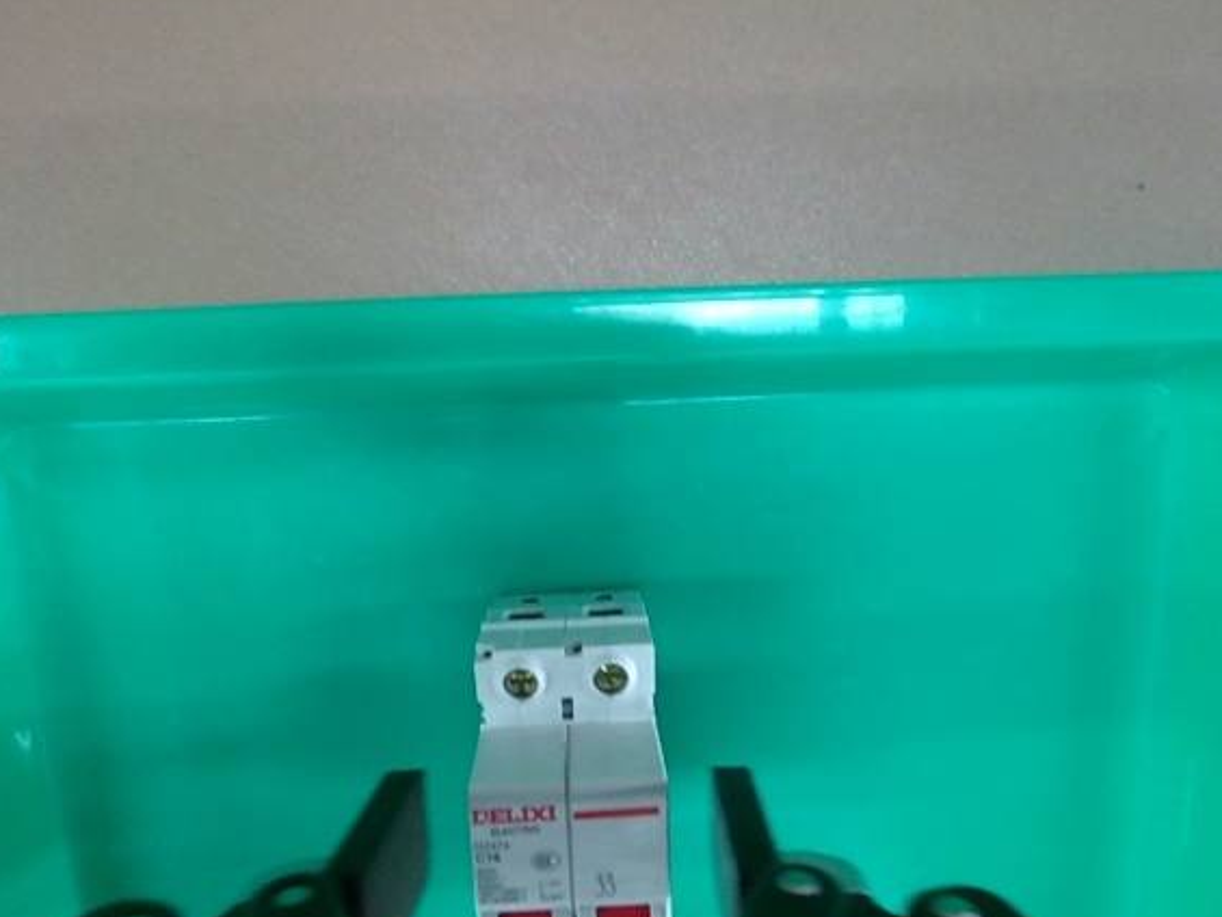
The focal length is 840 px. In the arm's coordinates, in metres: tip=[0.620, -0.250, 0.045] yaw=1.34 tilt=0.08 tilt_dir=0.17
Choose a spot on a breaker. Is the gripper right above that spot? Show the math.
Breaker: pixel (569, 740)
Where the gripper would land: (566, 807)
Offset right in the picture ≈ 0.001 m
Offset up in the picture ≈ 0.015 m
Picture right, in the arm's axes = (cos(yaw), sin(yaw)) = (cos(1.34), sin(1.34)) = (0.229, 0.973)
Picture up, in the arm's axes = (-sin(yaw), cos(yaw)) = (-0.973, 0.229)
Move = offset right × picture right + offset up × picture up = 0.001 × (0.229, 0.973) + 0.015 × (-0.973, 0.229) = (-0.014, 0.004) m
New position = tip + move = (0.620, -0.250) + (-0.014, 0.004) = (0.606, -0.246) m
Length of the move = √((-0.014)² + 0.004²) = 0.015 m
Lined up (within 0.02 m)? 0.015 < 0.02, so yes
